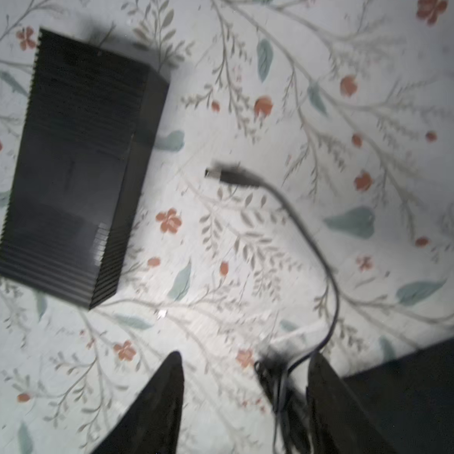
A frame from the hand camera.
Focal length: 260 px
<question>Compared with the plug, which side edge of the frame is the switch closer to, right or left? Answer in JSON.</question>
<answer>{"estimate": "left"}</answer>
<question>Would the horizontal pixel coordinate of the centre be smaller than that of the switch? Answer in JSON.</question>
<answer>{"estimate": "no"}</answer>
